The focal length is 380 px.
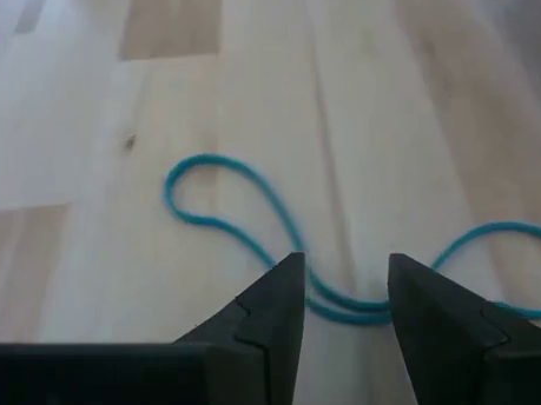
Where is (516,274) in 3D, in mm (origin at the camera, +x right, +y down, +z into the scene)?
(78, 23, 114)

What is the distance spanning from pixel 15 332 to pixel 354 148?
124 millimetres

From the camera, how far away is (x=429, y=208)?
0.129 metres

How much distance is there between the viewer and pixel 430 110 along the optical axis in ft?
0.497

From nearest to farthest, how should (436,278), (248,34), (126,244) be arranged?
1. (436,278)
2. (126,244)
3. (248,34)

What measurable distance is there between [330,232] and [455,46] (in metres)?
0.114

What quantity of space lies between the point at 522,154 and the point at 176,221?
0.428ft

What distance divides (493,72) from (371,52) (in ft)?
0.179

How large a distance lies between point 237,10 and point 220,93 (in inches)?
2.35

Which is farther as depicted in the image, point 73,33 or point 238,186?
point 73,33

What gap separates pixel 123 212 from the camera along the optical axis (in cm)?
13.9

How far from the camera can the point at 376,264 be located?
120 mm

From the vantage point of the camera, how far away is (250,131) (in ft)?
0.503

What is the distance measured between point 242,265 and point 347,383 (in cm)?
4.7

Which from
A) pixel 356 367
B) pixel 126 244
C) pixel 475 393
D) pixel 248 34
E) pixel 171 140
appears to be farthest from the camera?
pixel 248 34

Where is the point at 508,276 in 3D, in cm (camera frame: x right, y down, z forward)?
(7.5, 2.3, 11.4)

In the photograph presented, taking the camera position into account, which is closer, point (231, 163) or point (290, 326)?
point (290, 326)

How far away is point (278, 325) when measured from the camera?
67 millimetres

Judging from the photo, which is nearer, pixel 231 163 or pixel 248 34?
pixel 231 163

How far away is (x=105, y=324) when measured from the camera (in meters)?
0.119

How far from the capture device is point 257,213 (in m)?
0.134

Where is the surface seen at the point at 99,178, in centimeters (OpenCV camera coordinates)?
(-6.2, -0.9, 14.8)

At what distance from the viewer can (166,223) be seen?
13.6 cm
